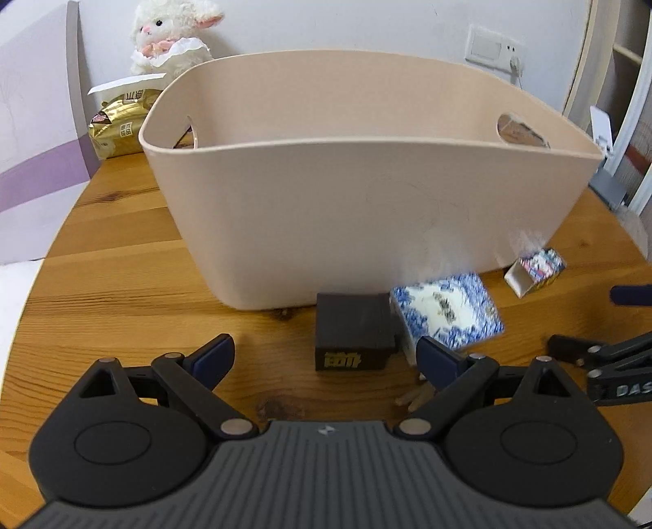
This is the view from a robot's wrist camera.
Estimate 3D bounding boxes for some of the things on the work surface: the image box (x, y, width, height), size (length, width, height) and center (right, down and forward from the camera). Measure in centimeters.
1. black box: [315, 293, 82, 77]; [3.8, 3.2, 3.1]; [1.4, 4.0, 15.9] cm

